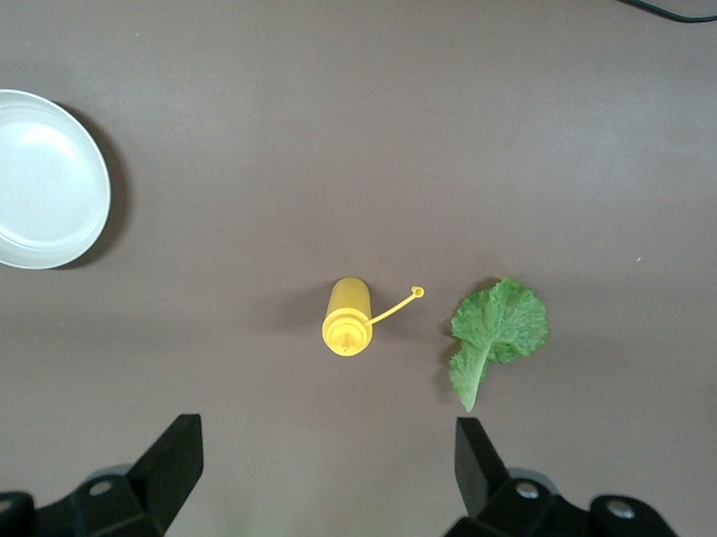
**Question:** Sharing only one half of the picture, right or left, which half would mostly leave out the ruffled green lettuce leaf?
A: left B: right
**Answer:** A

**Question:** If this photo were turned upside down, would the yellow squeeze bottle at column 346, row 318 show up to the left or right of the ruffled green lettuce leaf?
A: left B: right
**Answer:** B

